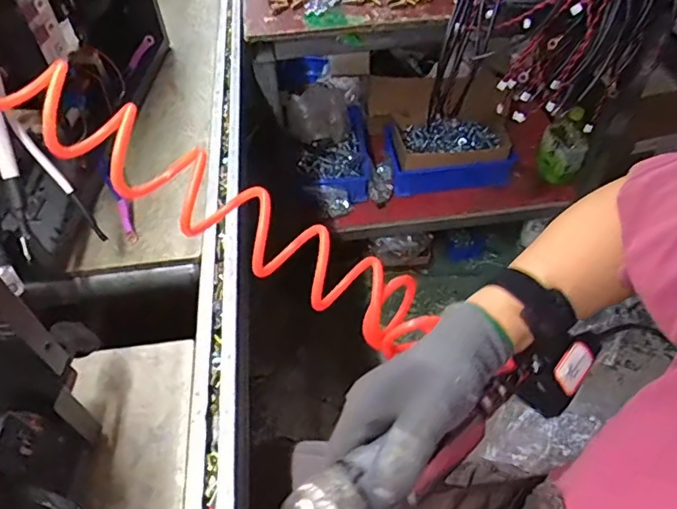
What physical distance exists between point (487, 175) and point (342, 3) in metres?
0.521

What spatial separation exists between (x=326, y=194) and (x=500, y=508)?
903mm

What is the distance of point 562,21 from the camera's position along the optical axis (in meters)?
0.819

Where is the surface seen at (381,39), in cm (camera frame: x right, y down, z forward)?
(7.3, -36.1, 87.7)

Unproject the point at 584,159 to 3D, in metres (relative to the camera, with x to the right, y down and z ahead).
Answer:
(0.547, -0.210, 1.157)

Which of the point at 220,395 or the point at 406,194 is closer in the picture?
the point at 220,395

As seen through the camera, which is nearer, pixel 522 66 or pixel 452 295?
pixel 522 66

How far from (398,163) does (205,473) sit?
910 mm

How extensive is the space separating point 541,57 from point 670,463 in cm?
78.0

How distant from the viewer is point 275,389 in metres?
1.208

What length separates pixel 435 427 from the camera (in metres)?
0.293

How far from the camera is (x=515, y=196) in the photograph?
4.026 ft

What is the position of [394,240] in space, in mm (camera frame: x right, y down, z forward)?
(135, -34, 1262)

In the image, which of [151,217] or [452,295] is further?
[452,295]

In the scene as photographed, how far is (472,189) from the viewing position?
4.000ft

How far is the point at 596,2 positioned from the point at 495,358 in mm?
728

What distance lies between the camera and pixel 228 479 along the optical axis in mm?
437

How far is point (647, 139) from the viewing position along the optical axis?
1.467 metres

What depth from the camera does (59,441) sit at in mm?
450

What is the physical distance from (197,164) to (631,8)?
783 mm

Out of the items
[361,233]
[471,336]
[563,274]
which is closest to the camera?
[471,336]

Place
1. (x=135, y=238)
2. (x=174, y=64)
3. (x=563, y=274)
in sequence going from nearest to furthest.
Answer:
1. (x=563, y=274)
2. (x=135, y=238)
3. (x=174, y=64)

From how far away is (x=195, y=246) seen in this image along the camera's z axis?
23.13 inches
